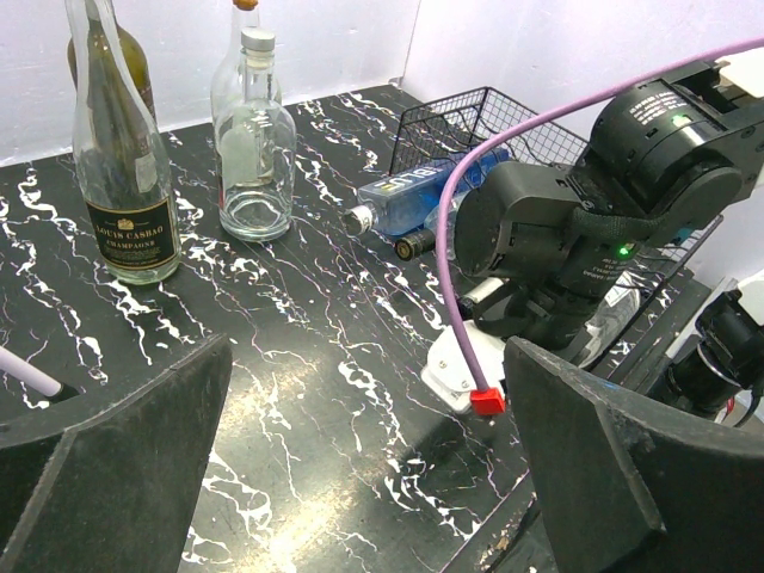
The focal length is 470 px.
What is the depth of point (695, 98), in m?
0.257
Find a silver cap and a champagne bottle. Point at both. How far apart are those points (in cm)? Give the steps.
Silver cap: pixel (256, 38), depth ≈ 44.9 cm
Champagne bottle: pixel (136, 50), depth ≈ 48.8 cm
Gap across the image ≈ 13.7 cm
Depth gap = 48.8 − 44.9 = 3.9 cm
Distance = √(gap across the image² + depth gap²) = √(13.7² + 3.9²) = 14.2 cm
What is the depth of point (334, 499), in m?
0.399
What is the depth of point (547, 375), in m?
0.115
